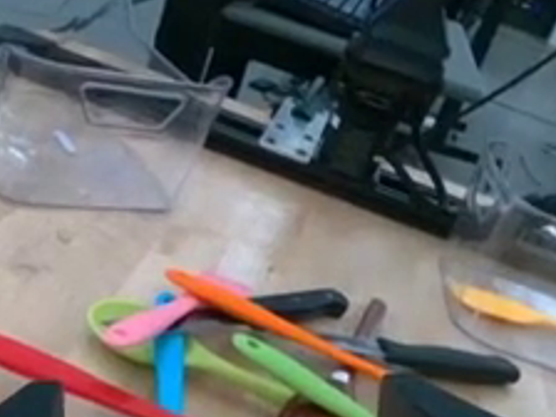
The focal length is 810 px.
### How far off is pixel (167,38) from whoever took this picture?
44.7 inches.

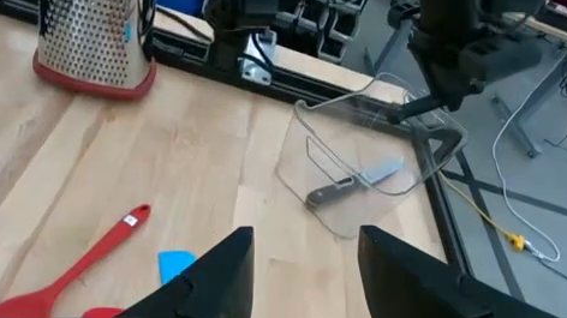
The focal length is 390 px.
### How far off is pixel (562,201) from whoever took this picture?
101.6 inches.

